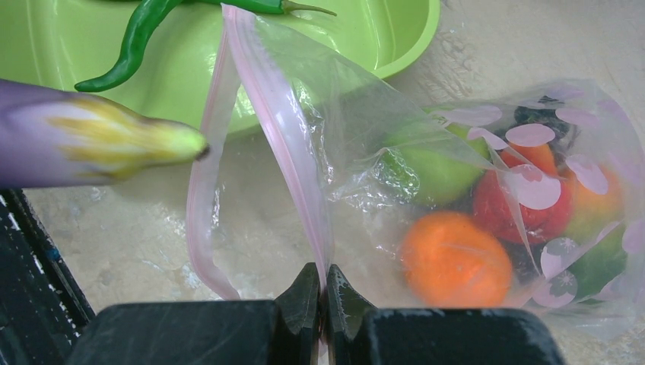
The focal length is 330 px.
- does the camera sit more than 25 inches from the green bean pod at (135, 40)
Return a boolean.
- false
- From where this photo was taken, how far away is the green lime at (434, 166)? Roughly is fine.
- It's 9 inches away.
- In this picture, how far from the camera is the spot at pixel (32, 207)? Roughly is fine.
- 12 inches, roughly.
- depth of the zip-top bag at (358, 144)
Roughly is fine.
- Depth: 10 inches.
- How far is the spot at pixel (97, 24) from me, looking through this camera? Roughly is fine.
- Somewhere near 13 inches.
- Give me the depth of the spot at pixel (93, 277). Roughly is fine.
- Its depth is about 11 inches.
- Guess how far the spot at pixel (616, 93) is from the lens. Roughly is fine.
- About 12 inches.
